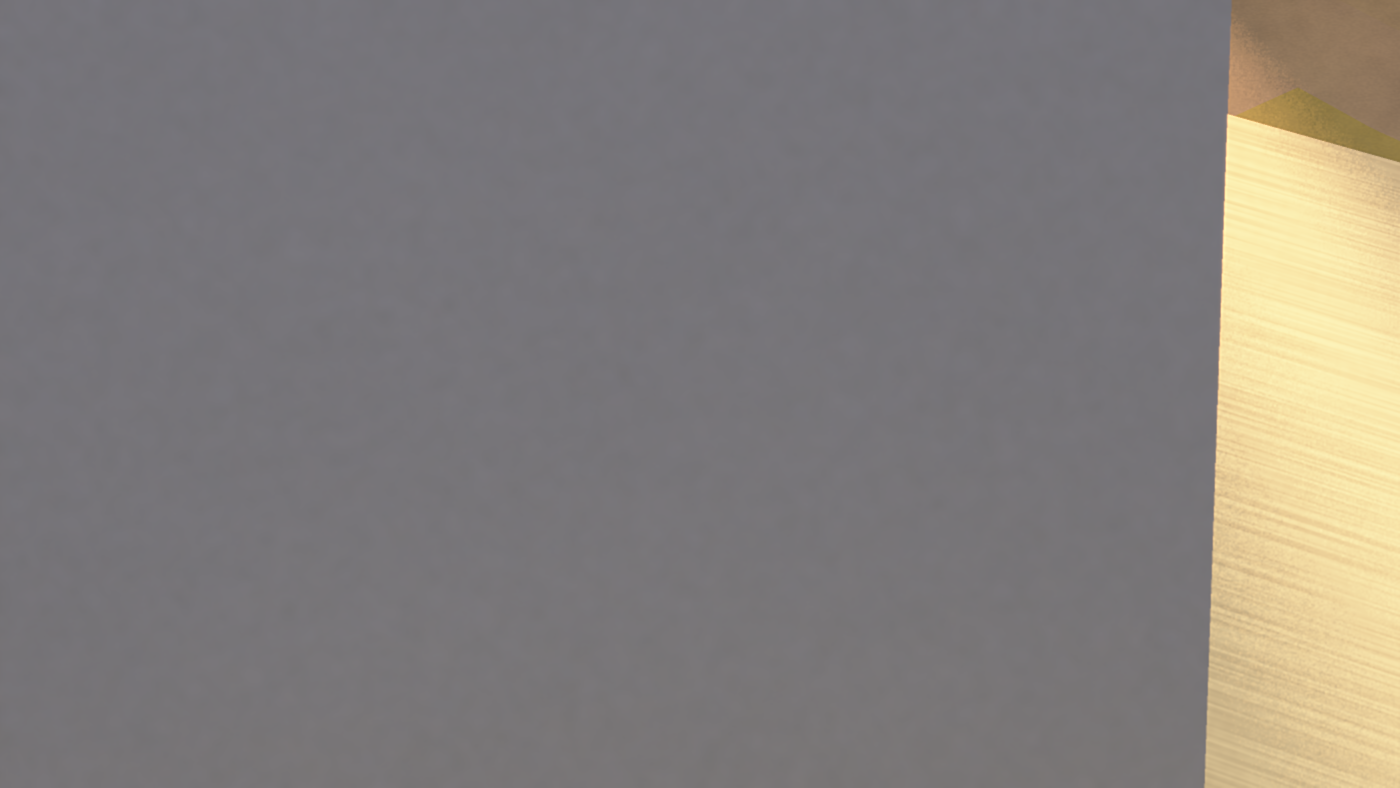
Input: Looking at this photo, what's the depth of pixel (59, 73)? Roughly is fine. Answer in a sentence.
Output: It's roughly 63 centimeters from the lens.
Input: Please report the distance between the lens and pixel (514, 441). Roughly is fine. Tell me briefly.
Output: Estimated at 67 centimeters.
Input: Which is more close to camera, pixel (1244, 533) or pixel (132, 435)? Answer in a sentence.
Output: Pixel (132, 435) is in front.
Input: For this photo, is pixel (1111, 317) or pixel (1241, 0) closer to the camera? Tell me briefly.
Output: Going with pixel (1111, 317).
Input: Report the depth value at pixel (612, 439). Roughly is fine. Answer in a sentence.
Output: It's roughly 68 centimeters from the lens.
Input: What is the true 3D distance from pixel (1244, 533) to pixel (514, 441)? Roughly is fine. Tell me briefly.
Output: Somewhere around 18 centimeters.
